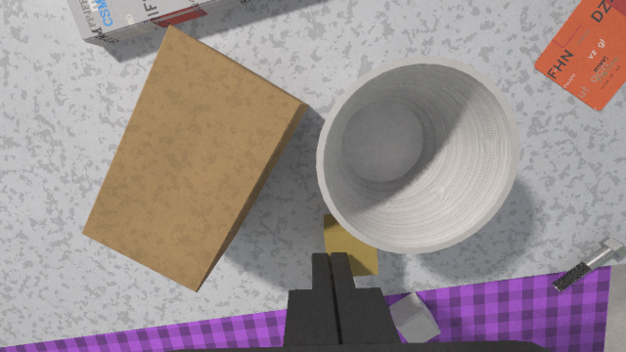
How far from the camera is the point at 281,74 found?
18.8 cm

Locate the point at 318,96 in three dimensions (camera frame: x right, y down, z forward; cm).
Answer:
(0.4, -5.2, 19.0)

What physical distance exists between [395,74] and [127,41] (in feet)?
0.558

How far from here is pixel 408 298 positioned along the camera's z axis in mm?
216

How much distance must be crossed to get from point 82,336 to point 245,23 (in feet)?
0.905

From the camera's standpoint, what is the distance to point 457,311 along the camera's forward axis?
224 mm

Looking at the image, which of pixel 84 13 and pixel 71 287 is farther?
pixel 71 287

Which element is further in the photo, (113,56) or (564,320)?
(564,320)

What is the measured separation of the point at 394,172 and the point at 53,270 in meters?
0.267

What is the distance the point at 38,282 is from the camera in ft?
0.749

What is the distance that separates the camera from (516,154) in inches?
4.73

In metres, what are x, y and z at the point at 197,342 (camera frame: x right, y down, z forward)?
(-0.094, 0.135, 0.237)

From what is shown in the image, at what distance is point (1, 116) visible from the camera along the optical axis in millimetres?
199

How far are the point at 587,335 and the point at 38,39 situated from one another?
1.450ft

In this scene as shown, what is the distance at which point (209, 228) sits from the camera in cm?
13.8

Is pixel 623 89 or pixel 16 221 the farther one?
pixel 16 221

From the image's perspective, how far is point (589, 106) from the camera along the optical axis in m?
0.186
